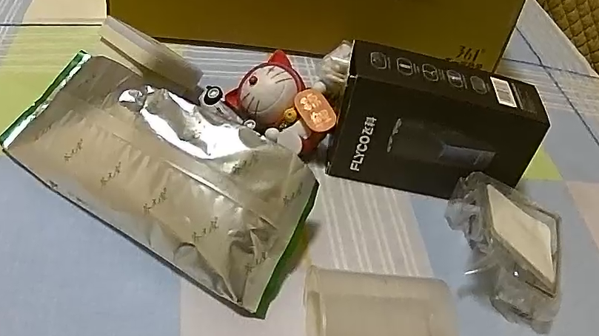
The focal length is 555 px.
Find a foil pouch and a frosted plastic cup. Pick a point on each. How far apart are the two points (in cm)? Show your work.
Foil pouch: at (160, 174), depth ~ 27.9 cm
Frosted plastic cup: at (375, 331), depth ~ 25.6 cm
Offset across the image ~ 13.1 cm
Depth offset = 27.9 - 25.6 = 2.3 cm
Total distance = sqrt(offset across the image**2 + depth offset**2) = sqrt(13.1**2 + 2.3**2) = 13.3 cm
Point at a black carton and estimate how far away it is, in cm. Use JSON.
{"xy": [439, 120], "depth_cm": 30.4}
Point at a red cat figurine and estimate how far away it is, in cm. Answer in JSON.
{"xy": [273, 96], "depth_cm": 33.9}
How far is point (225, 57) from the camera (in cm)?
42.4
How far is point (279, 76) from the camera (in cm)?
34.0
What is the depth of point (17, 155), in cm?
31.9
